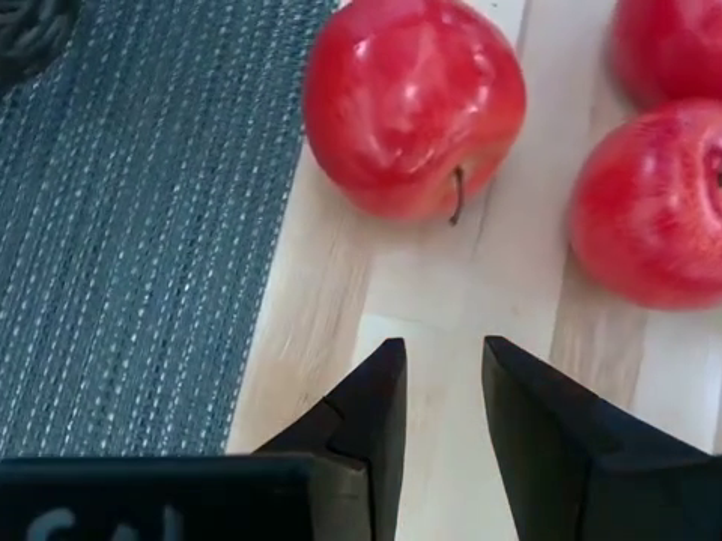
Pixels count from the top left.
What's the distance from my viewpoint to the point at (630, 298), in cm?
18 centimeters
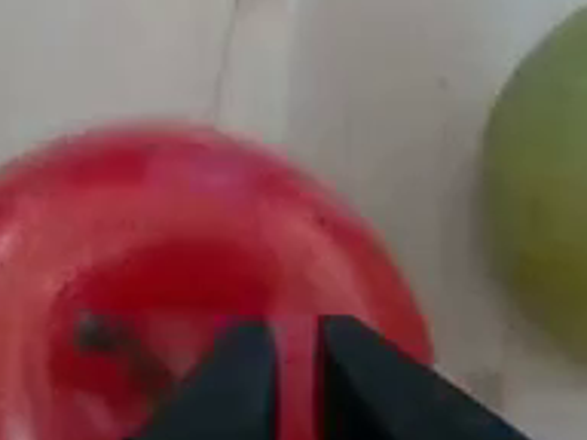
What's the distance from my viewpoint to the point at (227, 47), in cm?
21 centimeters
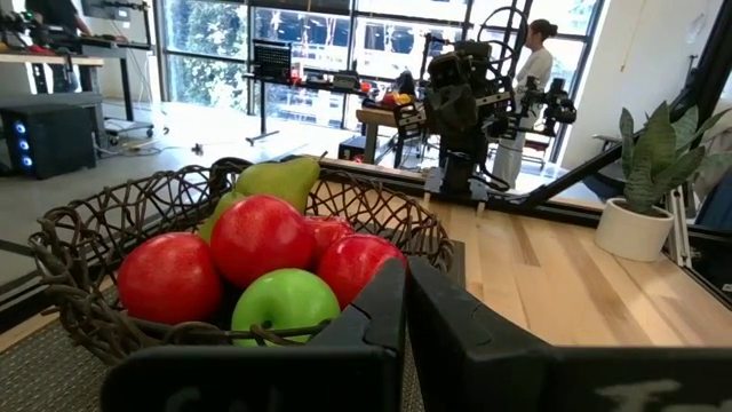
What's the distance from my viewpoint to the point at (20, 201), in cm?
235 centimeters
